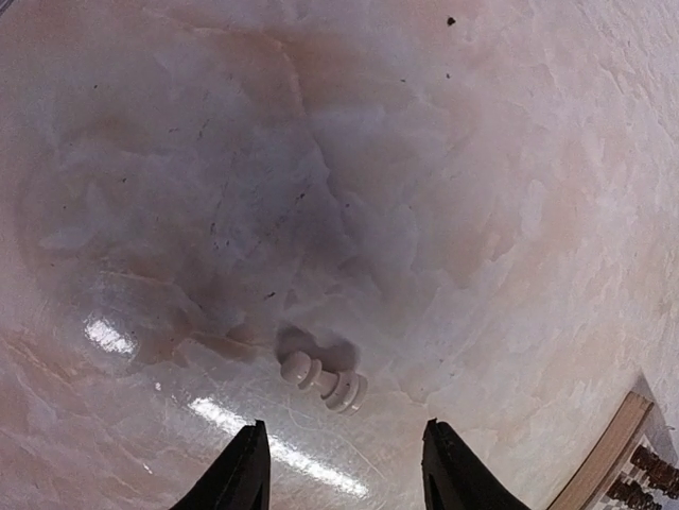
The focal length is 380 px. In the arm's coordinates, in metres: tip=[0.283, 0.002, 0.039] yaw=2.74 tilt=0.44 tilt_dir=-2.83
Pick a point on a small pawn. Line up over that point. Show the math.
Small pawn: pixel (343, 390)
Spot straight below the gripper: (311, 384)
Error right in the picture: about 0.011 m
Error up in the picture: about -0.004 m
Picture right, in the arm's axes = (cos(yaw), sin(yaw)) = (cos(2.74), sin(2.74)) = (-0.920, 0.391)
Picture up, in the arm's axes = (-sin(yaw), cos(yaw)) = (-0.391, -0.920)
Move = error right * picture right + error up * picture up = 0.011 * (-0.920, 0.391) + (-0.004) * (-0.391, -0.920) = (-0.009, 0.008) m
New position = tip + move = (0.283, 0.002) + (-0.009, 0.008) = (0.274, 0.010) m
Distance to move = sqrt((-0.009)^2 + 0.008^2) = 0.012 m
Already lined up (within 0.02 m)? 0.012 < 0.02, so yes
